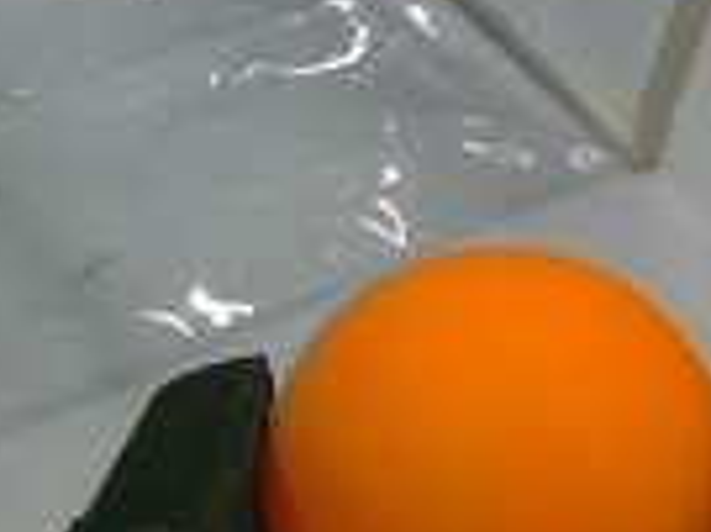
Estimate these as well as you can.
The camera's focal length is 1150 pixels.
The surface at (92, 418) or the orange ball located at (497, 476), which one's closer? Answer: That would be the orange ball located at (497, 476).
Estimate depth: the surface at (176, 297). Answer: 29.1 cm from the camera.
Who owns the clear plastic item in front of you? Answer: Can't tell from the photo.
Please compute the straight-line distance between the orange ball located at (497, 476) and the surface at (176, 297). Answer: Approximately 22.7 cm.
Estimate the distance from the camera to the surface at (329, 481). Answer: Approximately 7.6 cm.
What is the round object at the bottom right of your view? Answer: An orange ball.
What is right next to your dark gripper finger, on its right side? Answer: An orange ball is right next to the gripper finger.
